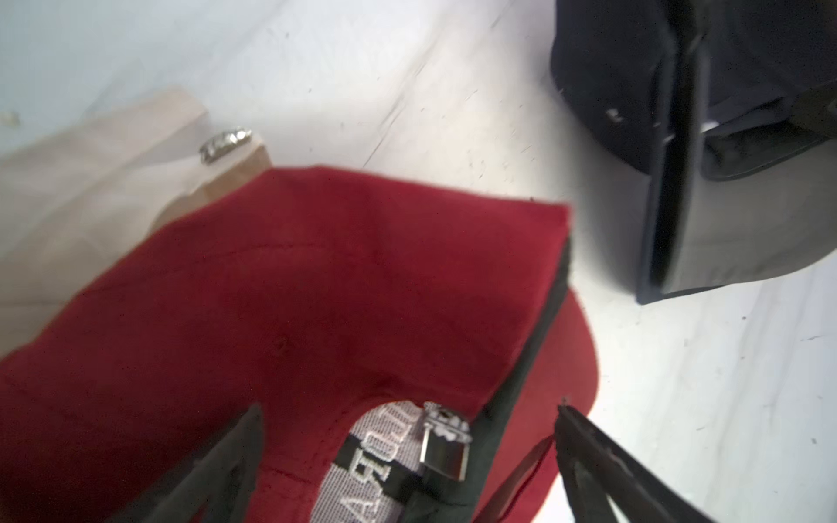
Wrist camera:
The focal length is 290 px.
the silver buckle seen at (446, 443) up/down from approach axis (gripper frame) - down by 0.03m
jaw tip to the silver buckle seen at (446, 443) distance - 0.04m
